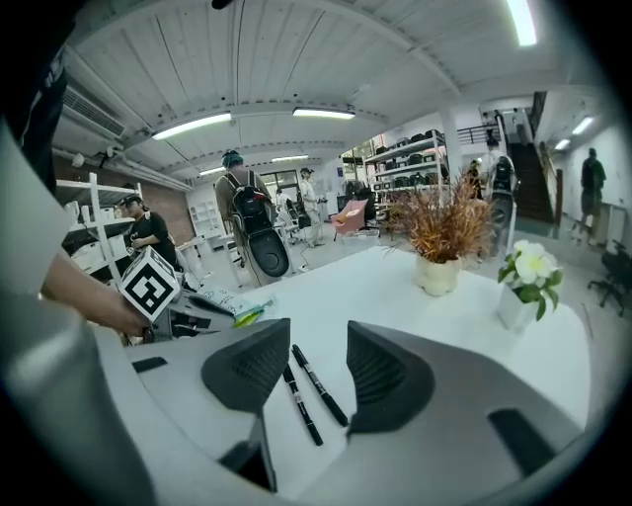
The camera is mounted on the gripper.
What is the depth value of the pot seen at 437,277 in feet? No need to be exact. Number only.
Answer: 1
What's the depth to pixel 368,245 in feet? No need to be exact. Number only.
Answer: 8
Checking: how far is pixel 258,213 from pixel 401,185 in feet? No need to be exact. Number only.
Answer: 10
